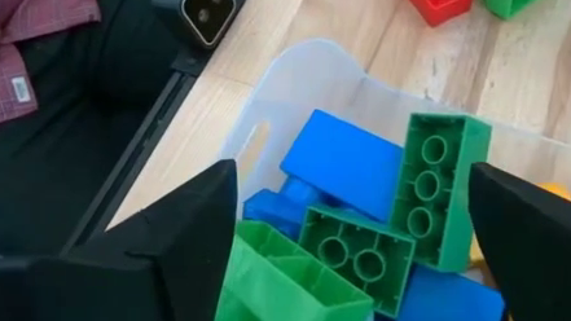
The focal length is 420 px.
The remaining forward travel before the fingers are even with the long green brick at x=286, y=298 is 1.3 cm.
The blue brick at x=342, y=158 sits 21.2 cm from the camera.
The end effector points straight at the long green brick at x=286, y=298 after shifting 2.1 cm left and 5.4 cm down.
